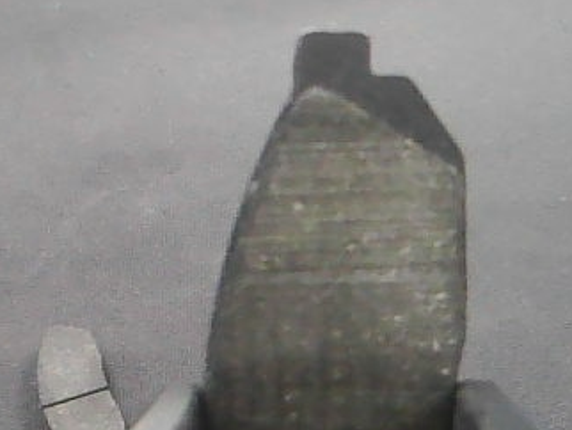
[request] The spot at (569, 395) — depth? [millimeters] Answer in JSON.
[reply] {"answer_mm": 457}
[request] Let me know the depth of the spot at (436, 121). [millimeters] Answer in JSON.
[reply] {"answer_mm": 124}
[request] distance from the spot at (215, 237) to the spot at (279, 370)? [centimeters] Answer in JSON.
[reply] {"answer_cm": 44.2}
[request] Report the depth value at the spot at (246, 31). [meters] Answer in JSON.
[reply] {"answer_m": 0.780}
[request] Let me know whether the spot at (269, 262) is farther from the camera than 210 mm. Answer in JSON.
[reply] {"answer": false}
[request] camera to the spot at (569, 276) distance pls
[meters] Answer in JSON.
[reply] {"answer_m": 0.529}
